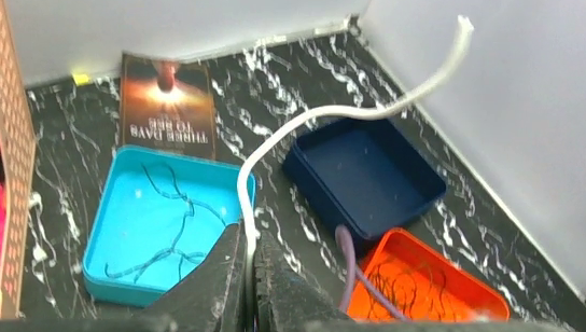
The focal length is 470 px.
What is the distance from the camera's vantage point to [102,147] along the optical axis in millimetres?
640

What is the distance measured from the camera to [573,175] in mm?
743

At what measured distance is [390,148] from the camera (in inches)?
30.65

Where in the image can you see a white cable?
[317,112]

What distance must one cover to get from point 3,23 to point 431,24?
703 mm

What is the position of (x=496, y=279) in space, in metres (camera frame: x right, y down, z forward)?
(0.301, 0.169, 0.712)

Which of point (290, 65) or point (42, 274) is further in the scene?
point (290, 65)

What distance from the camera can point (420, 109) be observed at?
0.89 m

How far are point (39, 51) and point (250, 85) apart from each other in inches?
13.01

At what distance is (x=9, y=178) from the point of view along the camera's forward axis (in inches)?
18.07

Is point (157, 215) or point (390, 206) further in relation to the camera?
point (390, 206)

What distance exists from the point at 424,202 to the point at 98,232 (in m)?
0.49

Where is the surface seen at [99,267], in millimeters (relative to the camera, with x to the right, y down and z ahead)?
(-232, 122, 538)

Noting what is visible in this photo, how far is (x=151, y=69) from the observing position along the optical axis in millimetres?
735

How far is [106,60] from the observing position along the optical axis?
721mm

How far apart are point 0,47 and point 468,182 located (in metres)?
0.71

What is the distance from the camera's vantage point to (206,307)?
0.256ft

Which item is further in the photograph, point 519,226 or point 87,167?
point 519,226
